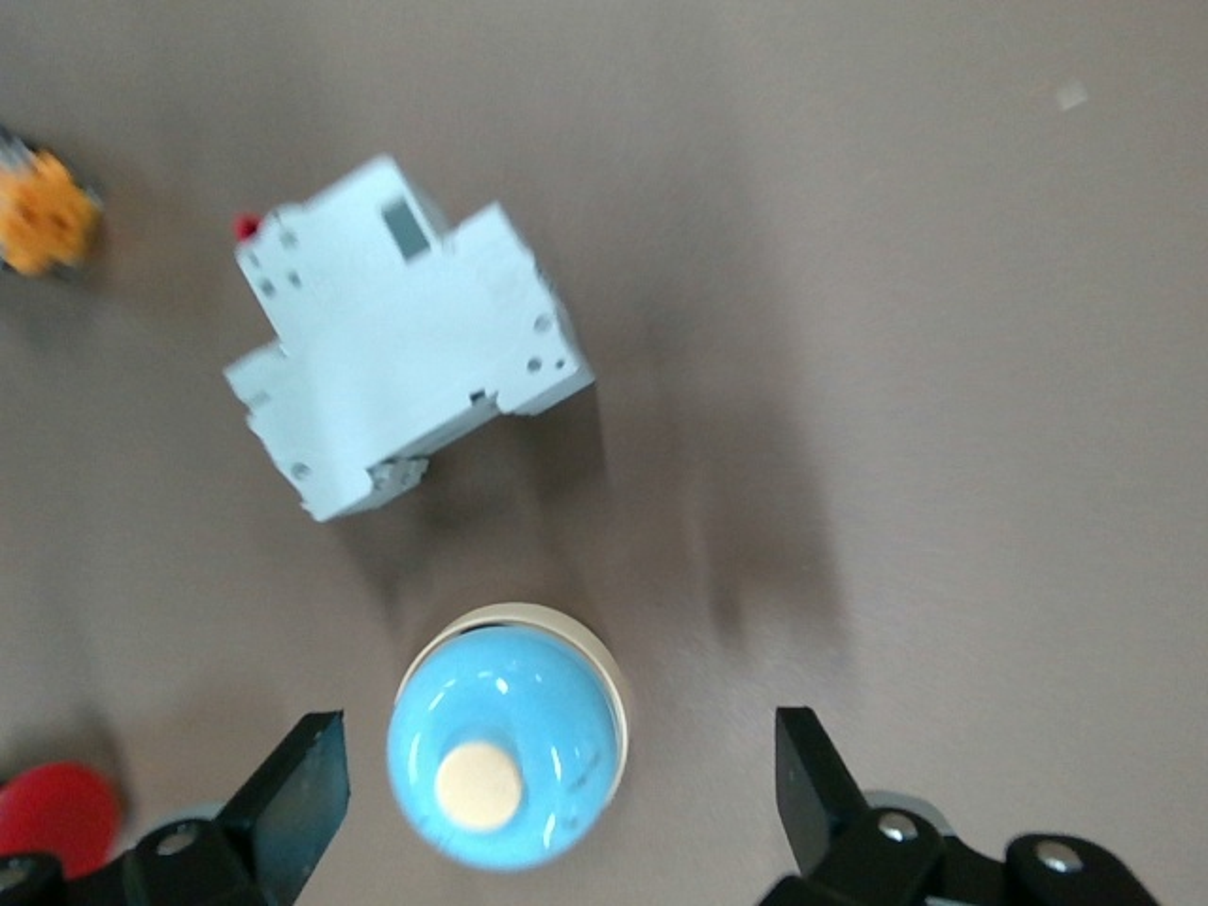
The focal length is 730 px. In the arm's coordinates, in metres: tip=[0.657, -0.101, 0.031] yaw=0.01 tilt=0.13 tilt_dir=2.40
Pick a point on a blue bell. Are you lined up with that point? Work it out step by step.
Blue bell: pixel (503, 759)
Spot straight below the gripper: (565, 708)
Error right in the image ≈ -0.013 m
Error up in the image ≈ -0.009 m
Image right, in the arm's axes = (cos(yaw), sin(yaw)) = (cos(0.01), sin(0.01)) = (1.000, 0.010)
Image up, in the arm's axes = (-sin(yaw), cos(yaw)) = (-0.010, 1.000)
Move = error right × image right + error up × image up = -0.013 × (1.000, 0.010) + (-0.009) × (-0.010, 1.000) = (-0.013, -0.009) m
Target = tip + move = (0.657, -0.101) + (-0.013, -0.009) = (0.644, -0.110) m
Length of the move = √((-0.013)² + (-0.009)²) = 0.016 m
Lined up (within 0.02 m)? 0.016 < 0.02, so yes
